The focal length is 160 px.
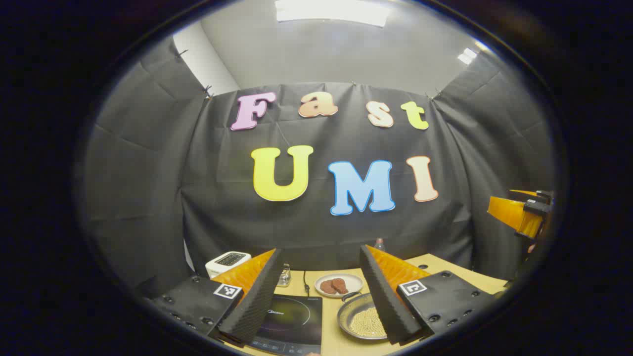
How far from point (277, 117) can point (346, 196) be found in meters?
0.701

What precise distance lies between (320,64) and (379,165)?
2022 mm

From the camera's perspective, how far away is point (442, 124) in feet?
2.803

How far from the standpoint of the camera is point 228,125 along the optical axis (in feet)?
2.953

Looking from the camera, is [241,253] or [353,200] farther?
[353,200]

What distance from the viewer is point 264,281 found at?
8.5 centimetres

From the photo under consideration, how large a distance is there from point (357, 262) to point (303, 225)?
38.0 cm

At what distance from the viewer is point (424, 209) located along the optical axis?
0.774 m

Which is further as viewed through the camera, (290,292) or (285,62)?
(285,62)

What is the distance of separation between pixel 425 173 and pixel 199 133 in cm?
155.6

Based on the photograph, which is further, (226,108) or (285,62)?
(285,62)

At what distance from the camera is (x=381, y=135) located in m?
0.895

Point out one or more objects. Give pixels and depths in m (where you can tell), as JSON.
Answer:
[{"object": "table", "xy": [443, 265]}, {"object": "white toaster", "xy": [226, 261], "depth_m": 0.482}, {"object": "pot", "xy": [361, 322]}, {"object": "small plate", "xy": [339, 285], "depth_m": 0.532}, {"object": "induction cooktop", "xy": [292, 319]}]

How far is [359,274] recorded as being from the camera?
0.645 meters

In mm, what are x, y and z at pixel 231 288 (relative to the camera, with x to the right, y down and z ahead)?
(-50, 73, 62)

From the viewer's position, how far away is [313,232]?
77.5cm

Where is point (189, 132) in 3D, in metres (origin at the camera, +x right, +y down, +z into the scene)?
(-0.919, -0.390, 0.812)

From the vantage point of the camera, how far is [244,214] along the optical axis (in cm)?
77.9
